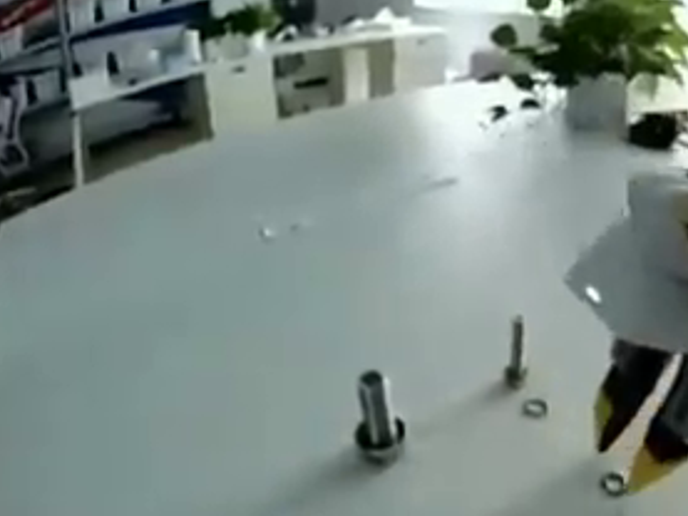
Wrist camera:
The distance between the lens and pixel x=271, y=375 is 43 cm.
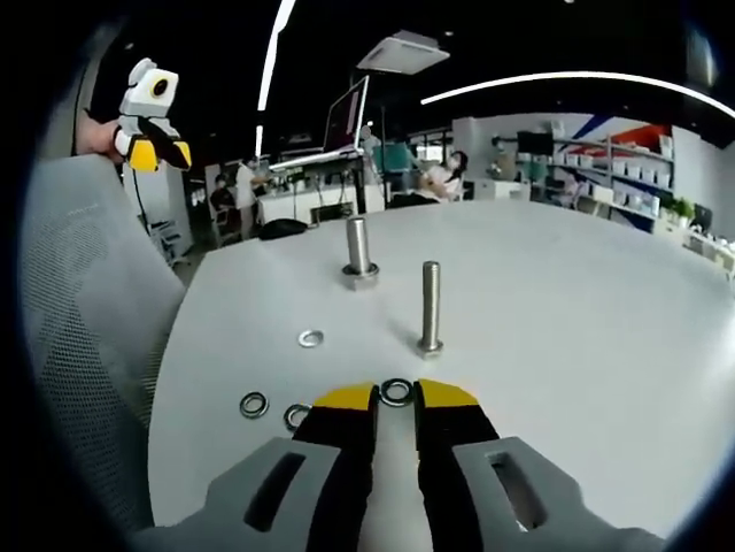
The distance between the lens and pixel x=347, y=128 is 64 cm.
